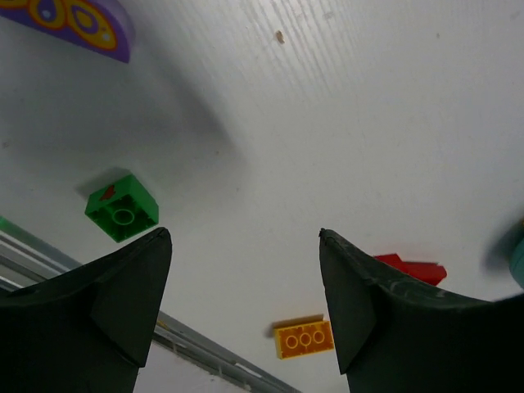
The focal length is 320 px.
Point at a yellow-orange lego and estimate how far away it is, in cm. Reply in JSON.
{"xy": [306, 339], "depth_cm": 36.1}
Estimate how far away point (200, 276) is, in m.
0.286
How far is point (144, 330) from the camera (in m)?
0.116
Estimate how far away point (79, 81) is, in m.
0.168
